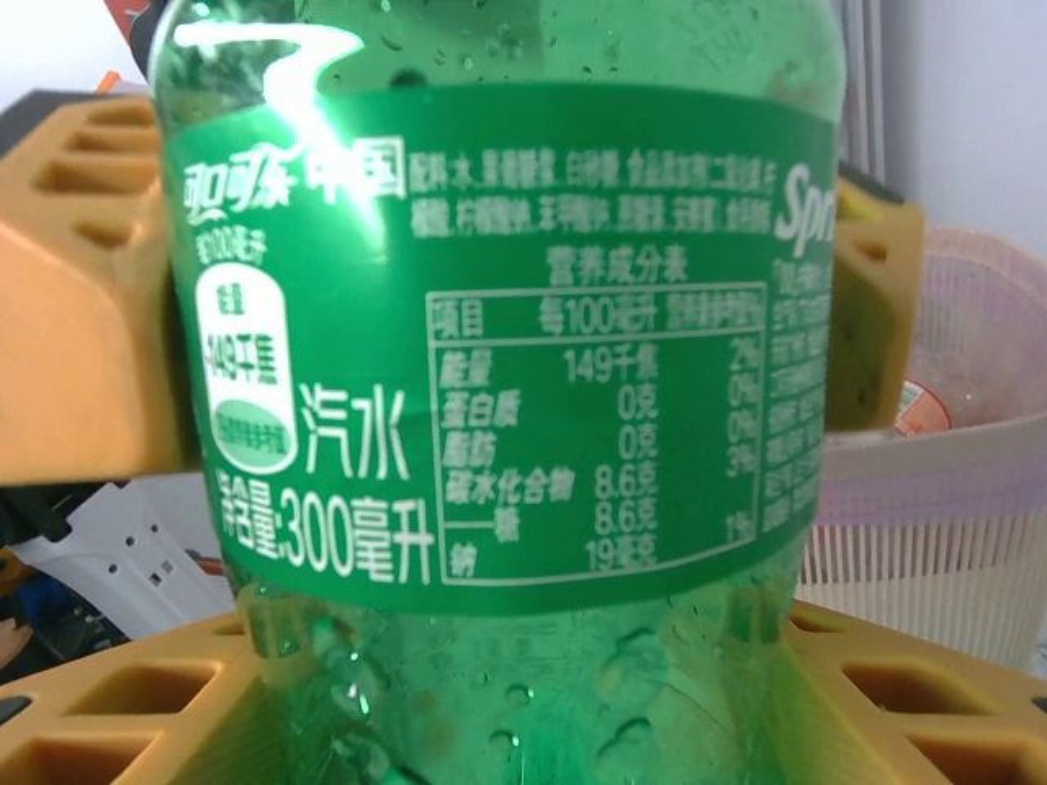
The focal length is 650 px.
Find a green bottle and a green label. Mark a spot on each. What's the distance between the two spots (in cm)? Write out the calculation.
Green bottle: pixel (503, 246), depth ≈ 4.9 cm
Green label: pixel (507, 326), depth ≈ 5.1 cm
Offset in the image plane ≈ 0.6 cm
Depth offset = 5.1 − 4.9 = 0.2 cm
Total distance = √(offset in the image plane² + depth offset²) = √(0.6² + 0.2²) = 0.6 cm
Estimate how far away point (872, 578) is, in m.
0.359
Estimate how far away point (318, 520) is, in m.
0.056
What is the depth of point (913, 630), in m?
0.381
